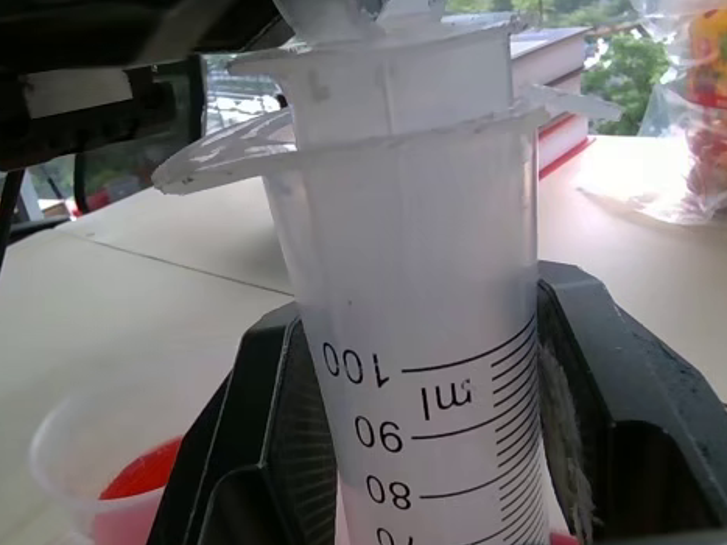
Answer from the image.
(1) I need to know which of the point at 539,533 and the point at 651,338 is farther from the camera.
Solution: The point at 539,533
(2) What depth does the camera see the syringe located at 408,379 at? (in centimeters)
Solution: 7.7 centimeters
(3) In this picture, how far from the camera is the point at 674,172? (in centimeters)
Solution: 50.9 centimeters
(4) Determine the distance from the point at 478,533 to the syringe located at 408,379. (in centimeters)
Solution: 2.7 centimeters
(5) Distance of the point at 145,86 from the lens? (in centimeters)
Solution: 11.0 centimeters
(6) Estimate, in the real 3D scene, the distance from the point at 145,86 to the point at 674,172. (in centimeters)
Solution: 49.9 centimeters
